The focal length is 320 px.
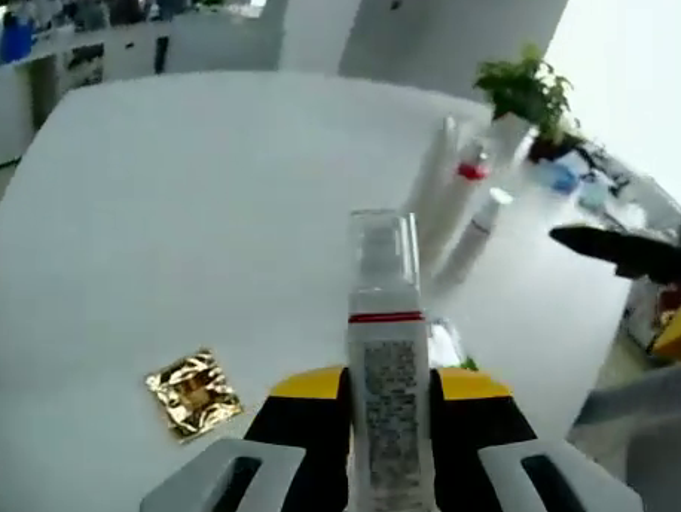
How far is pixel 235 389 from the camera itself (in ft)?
0.745

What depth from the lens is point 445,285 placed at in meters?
0.368

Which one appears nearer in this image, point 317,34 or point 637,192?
point 637,192

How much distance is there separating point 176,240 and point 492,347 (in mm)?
371

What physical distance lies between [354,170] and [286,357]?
1.188ft

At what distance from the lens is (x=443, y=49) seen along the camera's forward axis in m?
2.230

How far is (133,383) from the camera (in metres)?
0.201

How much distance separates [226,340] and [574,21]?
106.12 inches

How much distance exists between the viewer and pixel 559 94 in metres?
0.740

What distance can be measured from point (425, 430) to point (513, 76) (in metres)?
1.069

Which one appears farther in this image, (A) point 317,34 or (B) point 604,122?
(A) point 317,34

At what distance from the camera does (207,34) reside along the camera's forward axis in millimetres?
865

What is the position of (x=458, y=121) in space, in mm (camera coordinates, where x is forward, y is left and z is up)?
(1037, -432, 499)

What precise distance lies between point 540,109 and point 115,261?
1097 mm

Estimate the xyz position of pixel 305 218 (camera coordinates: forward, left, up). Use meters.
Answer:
(0.402, 0.045, 0.048)

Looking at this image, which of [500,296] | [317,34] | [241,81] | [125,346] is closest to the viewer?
[125,346]

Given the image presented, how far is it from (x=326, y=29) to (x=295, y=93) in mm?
2051

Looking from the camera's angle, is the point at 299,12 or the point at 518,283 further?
the point at 299,12

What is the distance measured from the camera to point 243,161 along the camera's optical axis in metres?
0.469

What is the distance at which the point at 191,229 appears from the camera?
13.35 inches

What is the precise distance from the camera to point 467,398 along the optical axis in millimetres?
80

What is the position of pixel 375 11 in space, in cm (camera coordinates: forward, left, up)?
(255.4, -28.1, 253.7)

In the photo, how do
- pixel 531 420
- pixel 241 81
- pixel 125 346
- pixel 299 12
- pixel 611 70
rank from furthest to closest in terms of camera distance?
pixel 299 12, pixel 611 70, pixel 241 81, pixel 531 420, pixel 125 346
